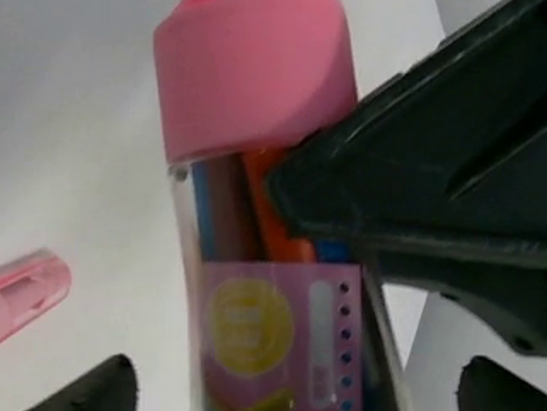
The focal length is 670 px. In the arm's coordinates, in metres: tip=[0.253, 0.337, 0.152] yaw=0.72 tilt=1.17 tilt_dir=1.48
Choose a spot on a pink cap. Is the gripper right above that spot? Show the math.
Pink cap: pixel (254, 33)
Where the gripper would land: (296, 376)
Gap right in the image ~ -0.015 m
Gap up in the image ~ 0.071 m
Image right, in the arm's axes = (cos(yaw), sin(yaw)) = (cos(0.72), sin(0.72)) = (0.752, 0.659)
Image up, in the arm's axes = (-sin(yaw), cos(yaw)) = (-0.659, 0.752)
Move = gap right * image right + gap up * image up = -0.015 * (0.752, 0.659) + 0.071 * (-0.659, 0.752) = (-0.058, 0.044) m
Target = tip + move = (0.253, 0.337) + (-0.058, 0.044) = (0.195, 0.381) m
Length of the move = sqrt((-0.058)**2 + 0.044**2) = 0.073 m
Lined up (within 0.02 m)? 0.073 >= 0.02, so no
